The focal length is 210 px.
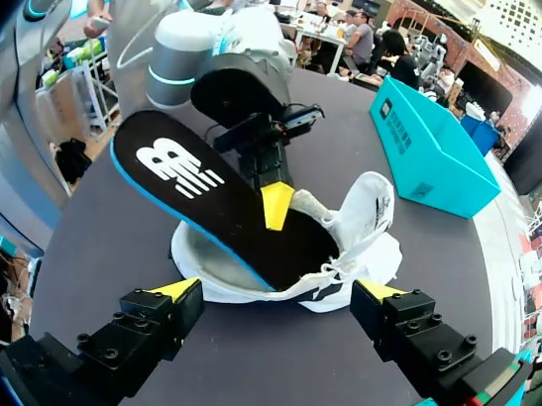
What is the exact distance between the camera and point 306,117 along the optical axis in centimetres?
18.0

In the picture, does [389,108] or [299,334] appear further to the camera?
[389,108]

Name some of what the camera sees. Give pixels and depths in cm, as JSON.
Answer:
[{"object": "teal box", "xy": [433, 152], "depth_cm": 28.0}, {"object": "insole", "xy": [216, 201], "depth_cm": 13.5}]

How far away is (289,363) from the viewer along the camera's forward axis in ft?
0.641

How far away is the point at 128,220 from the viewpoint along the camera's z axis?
266 mm

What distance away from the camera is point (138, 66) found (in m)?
0.543

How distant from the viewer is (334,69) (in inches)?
83.19

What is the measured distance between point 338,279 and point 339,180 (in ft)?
0.753

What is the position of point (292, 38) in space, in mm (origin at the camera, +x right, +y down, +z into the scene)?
(133, -1099, 1065)

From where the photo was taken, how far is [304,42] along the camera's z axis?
2081 mm

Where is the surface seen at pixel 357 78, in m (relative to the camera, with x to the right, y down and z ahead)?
(0.751, -1.107, 1.496)

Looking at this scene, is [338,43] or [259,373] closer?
[259,373]

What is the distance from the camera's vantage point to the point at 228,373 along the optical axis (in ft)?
0.588

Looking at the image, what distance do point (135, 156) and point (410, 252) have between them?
40.5cm

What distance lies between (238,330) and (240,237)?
0.483ft

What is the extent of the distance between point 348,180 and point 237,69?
0.299 meters

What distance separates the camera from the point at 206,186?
0.131 meters

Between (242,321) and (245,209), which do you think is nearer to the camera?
(245,209)
